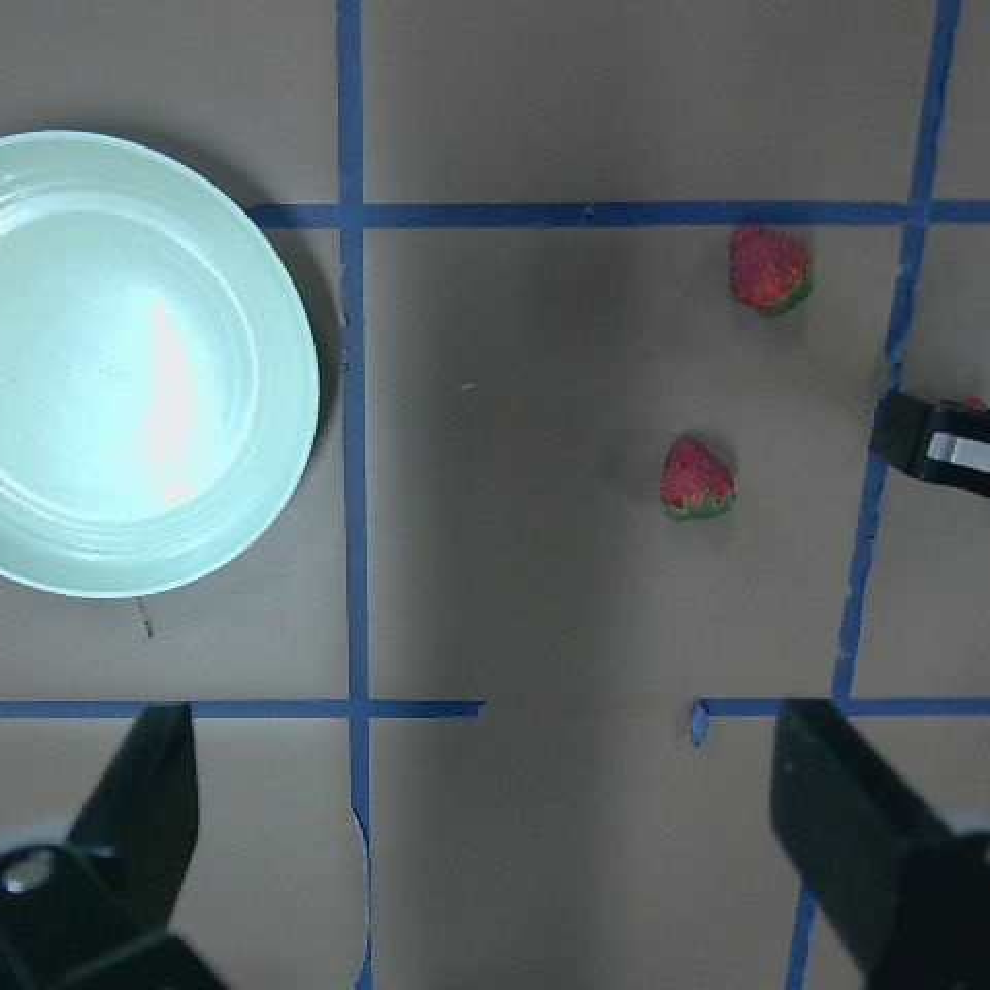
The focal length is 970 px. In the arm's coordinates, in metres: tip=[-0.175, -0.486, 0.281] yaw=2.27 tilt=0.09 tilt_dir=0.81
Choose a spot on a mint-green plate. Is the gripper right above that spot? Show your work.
Mint-green plate: pixel (81, 364)
Spot straight below the gripper: (445, 394)
Gap right in the image ≈ -0.158 m
Gap up in the image ≈ 0.017 m
Image right, in the arm's axes = (cos(yaw), sin(yaw)) = (cos(2.27), sin(2.27)) = (-0.644, 0.765)
Image up, in the arm's axes = (-sin(yaw), cos(yaw)) = (-0.765, -0.644)
Move = gap right × image right + gap up × image up = -0.158 × (-0.644, 0.765) + 0.017 × (-0.765, -0.644) = (0.089, -0.132) m
Goal = tip + move = (-0.175, -0.486) + (0.089, -0.132) = (-0.086, -0.618) m
Distance to move = √(0.089² + (-0.132)²) = 0.159 m
Lined up (within 0.02 m)? 0.159 ≥ 0.02, so no
